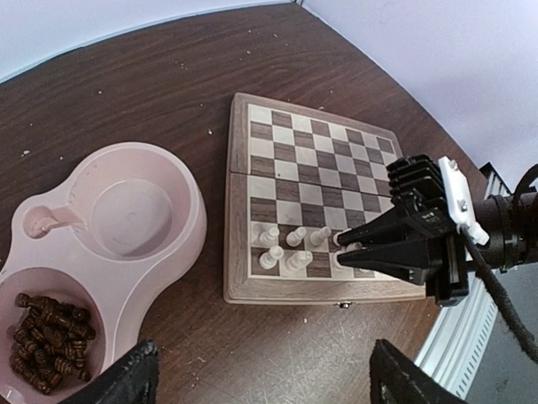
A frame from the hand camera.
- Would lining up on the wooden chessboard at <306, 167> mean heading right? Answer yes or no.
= Yes.
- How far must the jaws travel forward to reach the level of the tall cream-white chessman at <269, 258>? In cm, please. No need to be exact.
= 19
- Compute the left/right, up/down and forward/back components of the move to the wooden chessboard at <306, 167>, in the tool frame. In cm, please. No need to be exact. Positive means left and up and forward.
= -5, -3, +30
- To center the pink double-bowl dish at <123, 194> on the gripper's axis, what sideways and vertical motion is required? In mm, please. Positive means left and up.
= +156, -30
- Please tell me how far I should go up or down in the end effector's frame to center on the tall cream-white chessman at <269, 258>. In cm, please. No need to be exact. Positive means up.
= -9
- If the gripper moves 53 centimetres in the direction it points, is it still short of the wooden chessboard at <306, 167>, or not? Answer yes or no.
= No.
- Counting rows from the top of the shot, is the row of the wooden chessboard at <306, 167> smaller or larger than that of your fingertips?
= Smaller.
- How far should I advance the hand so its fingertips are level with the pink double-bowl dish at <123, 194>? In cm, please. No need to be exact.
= 22
